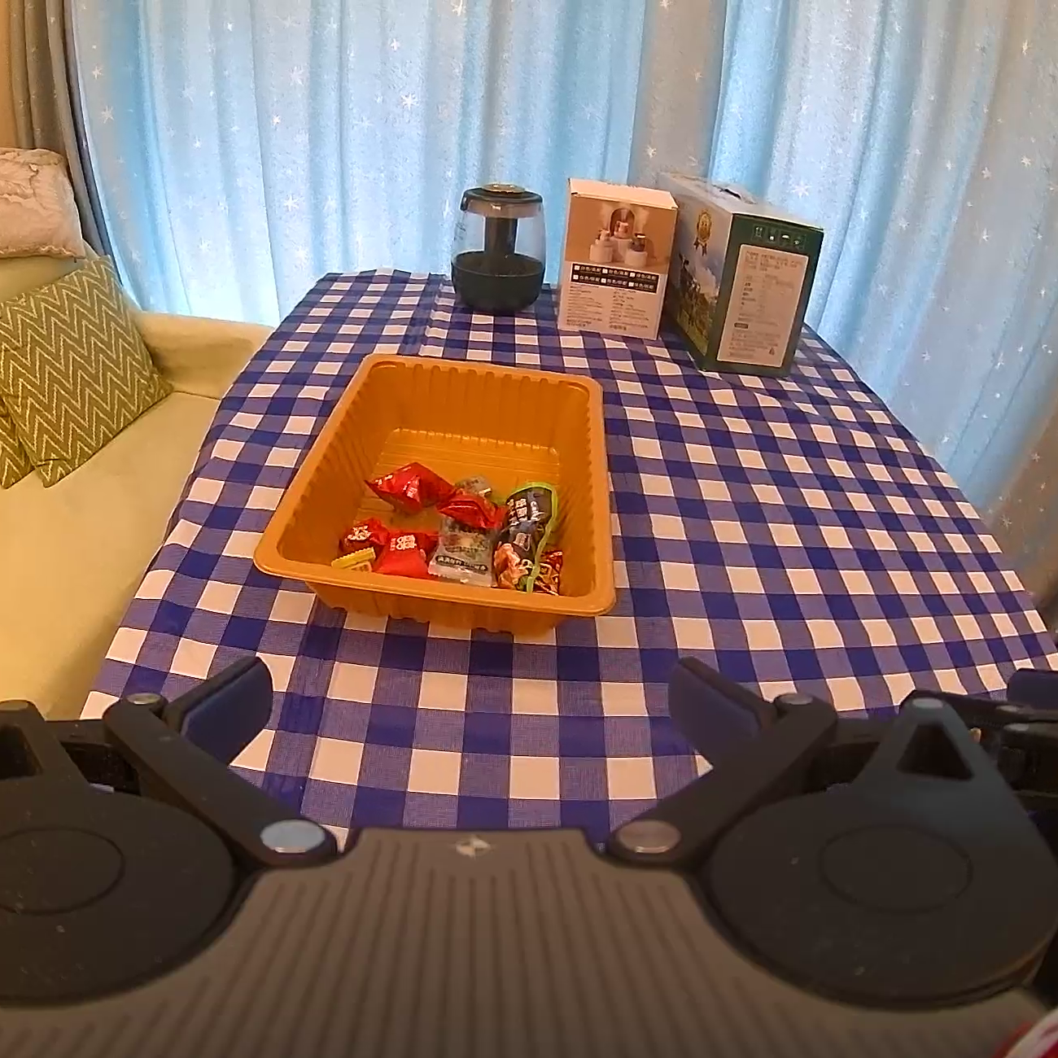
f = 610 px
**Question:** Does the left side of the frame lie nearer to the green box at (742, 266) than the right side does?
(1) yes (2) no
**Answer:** 2

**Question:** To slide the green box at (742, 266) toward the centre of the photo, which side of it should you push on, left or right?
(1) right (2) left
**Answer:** 1

